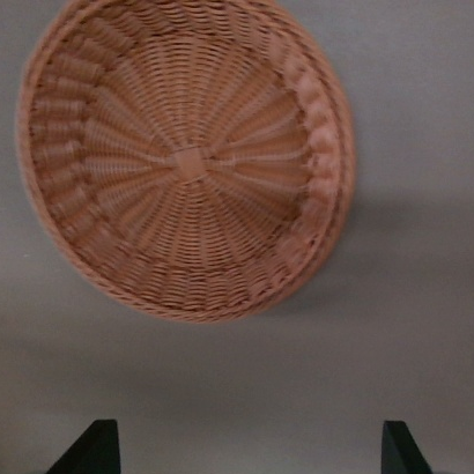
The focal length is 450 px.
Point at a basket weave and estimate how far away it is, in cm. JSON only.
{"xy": [185, 138], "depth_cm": 41.5}
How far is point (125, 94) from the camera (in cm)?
40.6
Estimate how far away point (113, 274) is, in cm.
43.8
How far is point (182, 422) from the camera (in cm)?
54.9
